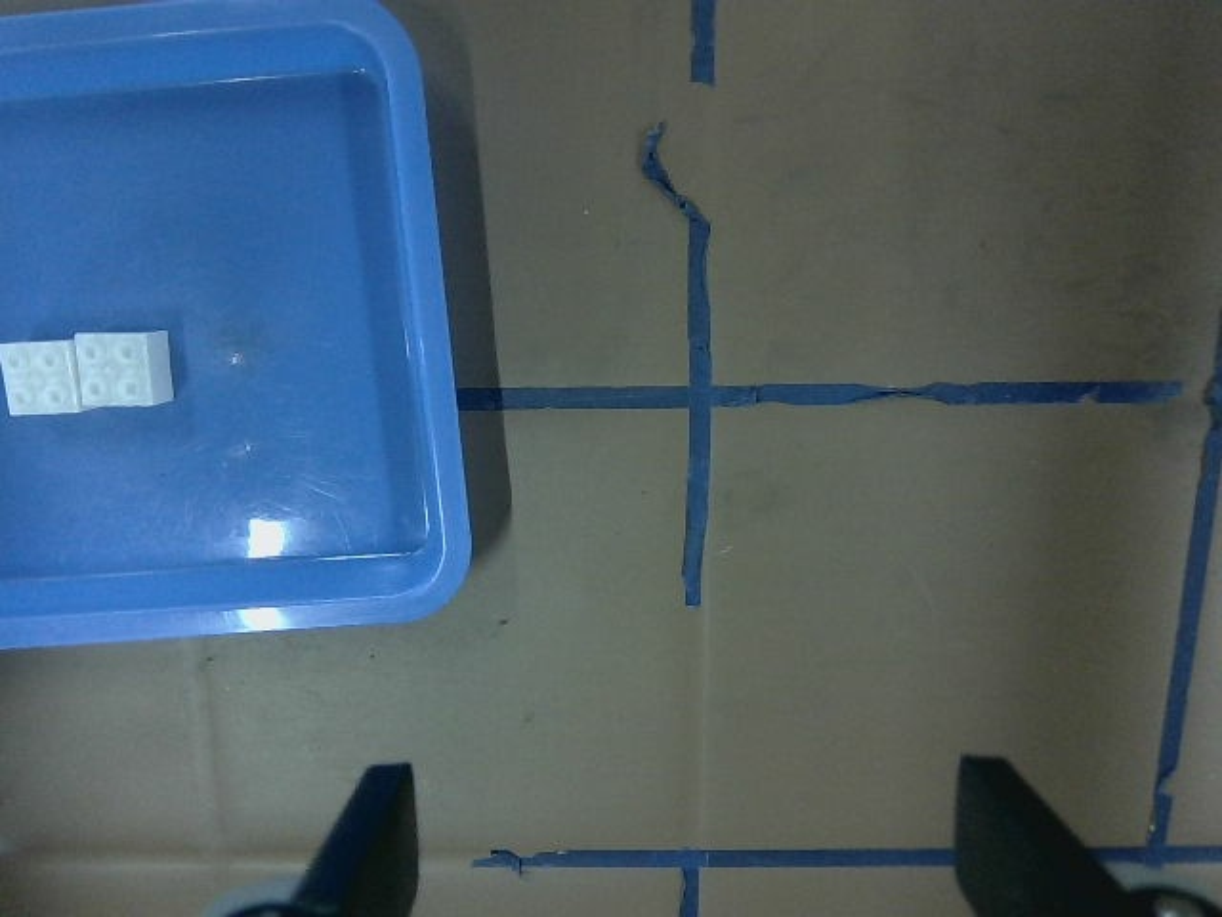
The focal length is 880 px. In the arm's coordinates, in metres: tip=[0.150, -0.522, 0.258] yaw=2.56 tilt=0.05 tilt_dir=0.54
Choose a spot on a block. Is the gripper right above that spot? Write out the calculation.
Block: pixel (125, 367)
Where the gripper would land: (655, 503)
Gap right in the image ≈ -0.235 m
Gap up in the image ≈ 0.069 m
Image right, in the arm's axes = (cos(yaw), sin(yaw)) = (cos(2.56), sin(2.56)) = (-0.836, 0.549)
Image up, in the arm's axes = (-sin(yaw), cos(yaw)) = (-0.549, -0.836)
Move = gap right × image right + gap up × image up = -0.235 × (-0.836, 0.549) + 0.069 × (-0.549, -0.836) = (0.159, -0.187) m
Goal = tip + move = (0.150, -0.522) + (0.159, -0.187) = (0.309, -0.709) m
Length of the move = √(0.159² + (-0.187)²) = 0.245 m
Lined up (within 0.02 m)? 0.245 ≥ 0.02, so no
